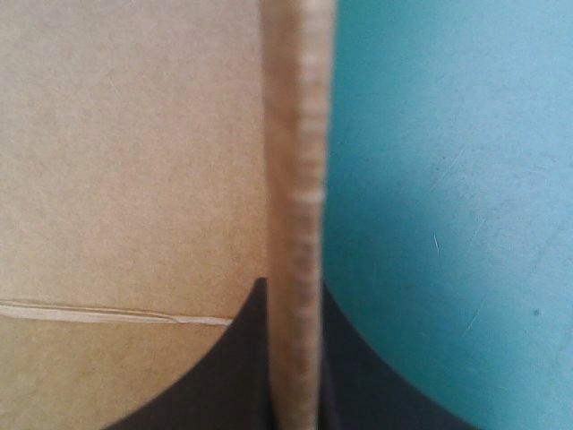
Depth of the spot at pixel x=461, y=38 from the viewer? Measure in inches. 13.8 in
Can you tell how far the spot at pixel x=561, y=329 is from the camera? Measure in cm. 28.9 cm
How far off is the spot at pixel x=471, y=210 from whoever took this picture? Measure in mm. 324 mm
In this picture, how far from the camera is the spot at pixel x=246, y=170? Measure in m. 0.179 m
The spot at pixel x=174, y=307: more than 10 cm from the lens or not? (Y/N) Y
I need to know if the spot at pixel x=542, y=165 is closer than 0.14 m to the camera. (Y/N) N
